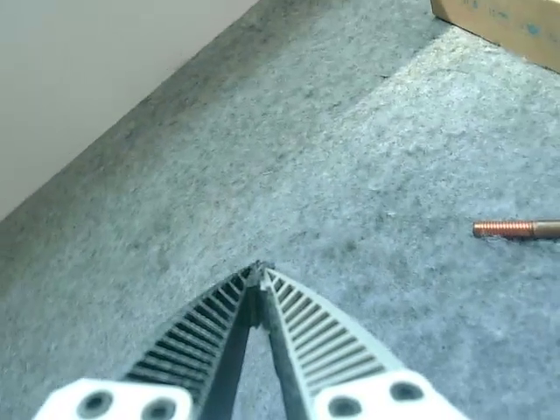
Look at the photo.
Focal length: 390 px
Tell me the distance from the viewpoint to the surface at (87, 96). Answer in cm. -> 43 centimetres or so.
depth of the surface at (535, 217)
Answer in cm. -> 21 centimetres.
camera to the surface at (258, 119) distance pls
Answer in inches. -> Somewhere near 14 inches.
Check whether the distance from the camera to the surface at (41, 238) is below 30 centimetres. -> nope
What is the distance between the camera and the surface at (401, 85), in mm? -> Close to 297 millimetres.
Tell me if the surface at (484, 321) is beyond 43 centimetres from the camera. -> nope
